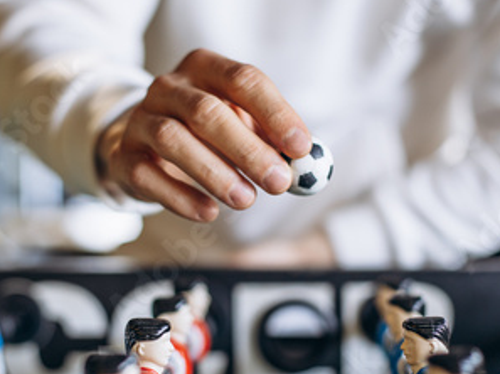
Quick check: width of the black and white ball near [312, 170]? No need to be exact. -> ~3 cm
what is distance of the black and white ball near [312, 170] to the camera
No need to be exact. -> ~51 cm
